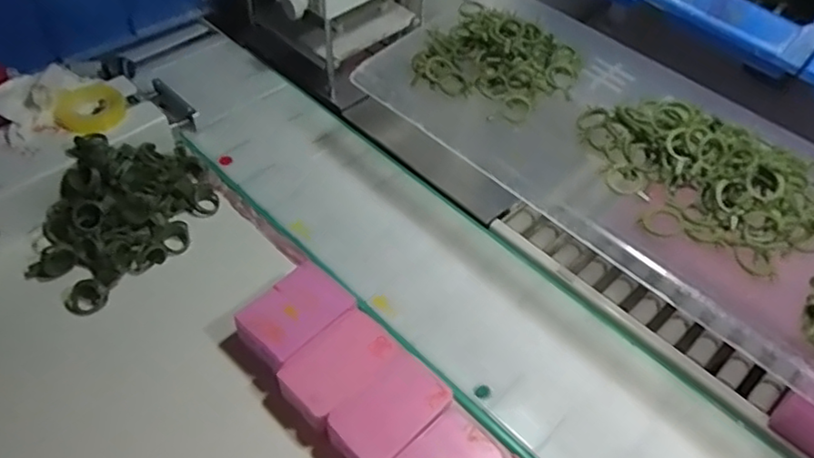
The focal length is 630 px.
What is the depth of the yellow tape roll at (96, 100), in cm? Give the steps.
Endpoints: (53, 119), (127, 102)
Physical size ≈ 6.0 cm
Size in the image = sqrt((127 - 53)^2 + (119 - 102)^2) = 76 px
Depth = focal length * physical size / size in the image = 630 * 6.0 / 76 = 49.7 cm
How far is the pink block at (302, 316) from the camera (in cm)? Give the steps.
Endpoints: (249, 348), (332, 278)
Physical size ≈ 7.2 cm
Size in the image = sqrt((332 - 249)^2 + (348 - 278)^2) = 109 px
Depth = focal length * physical size / size in the image = 630 * 7.2 / 109 = 41.6 cm
